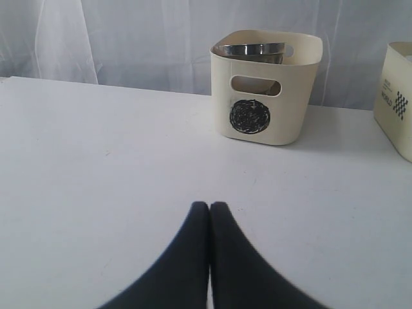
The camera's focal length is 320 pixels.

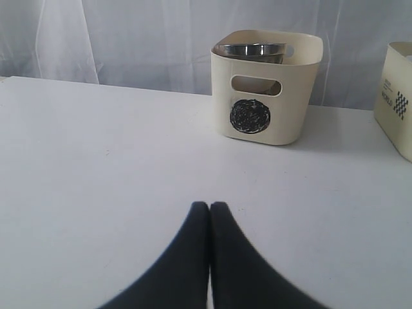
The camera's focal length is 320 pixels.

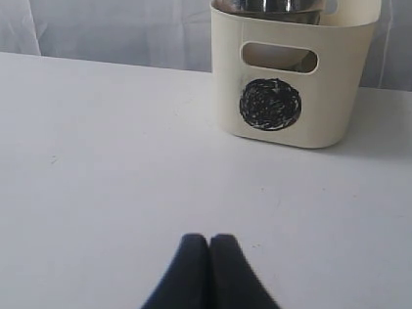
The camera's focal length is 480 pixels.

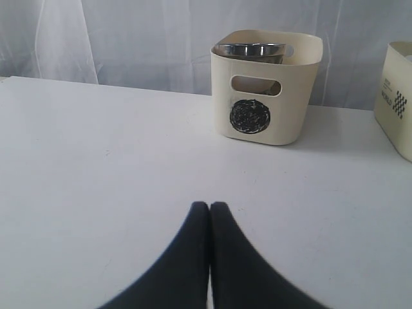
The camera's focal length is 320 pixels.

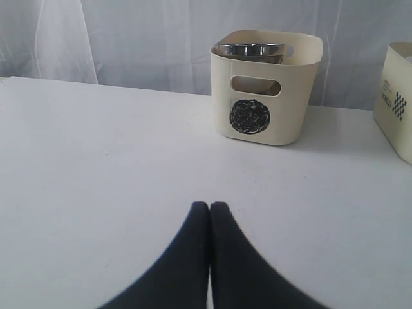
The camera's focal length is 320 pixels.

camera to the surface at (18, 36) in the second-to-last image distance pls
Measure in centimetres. about 93.0 centimetres
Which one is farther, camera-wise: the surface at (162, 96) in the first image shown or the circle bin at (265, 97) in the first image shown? the surface at (162, 96) in the first image shown
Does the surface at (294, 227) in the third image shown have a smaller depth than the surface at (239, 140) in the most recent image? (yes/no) yes
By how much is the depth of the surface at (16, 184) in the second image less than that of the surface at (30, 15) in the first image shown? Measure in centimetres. 34.4 centimetres
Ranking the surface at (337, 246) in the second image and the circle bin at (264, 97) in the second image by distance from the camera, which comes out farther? the circle bin at (264, 97) in the second image
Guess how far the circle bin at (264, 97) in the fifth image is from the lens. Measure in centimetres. about 55.0 centimetres
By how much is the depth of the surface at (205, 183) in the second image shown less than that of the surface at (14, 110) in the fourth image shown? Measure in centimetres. 22.2 centimetres
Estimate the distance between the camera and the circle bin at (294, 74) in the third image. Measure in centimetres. about 54.8 centimetres
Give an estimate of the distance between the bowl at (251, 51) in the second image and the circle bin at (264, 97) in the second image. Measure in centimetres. about 18.2 centimetres
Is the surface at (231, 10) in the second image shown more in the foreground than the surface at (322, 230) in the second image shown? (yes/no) no
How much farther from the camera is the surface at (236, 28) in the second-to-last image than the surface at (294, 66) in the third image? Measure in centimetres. 20.5 centimetres
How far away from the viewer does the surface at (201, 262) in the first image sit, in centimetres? about 7.8 centimetres
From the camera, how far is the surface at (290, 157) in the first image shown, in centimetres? about 50.8 centimetres
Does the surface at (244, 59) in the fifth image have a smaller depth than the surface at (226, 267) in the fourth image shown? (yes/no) no
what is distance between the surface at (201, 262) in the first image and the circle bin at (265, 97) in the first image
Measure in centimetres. about 42.8 centimetres
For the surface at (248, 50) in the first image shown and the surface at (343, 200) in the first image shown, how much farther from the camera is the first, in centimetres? about 8.9 centimetres
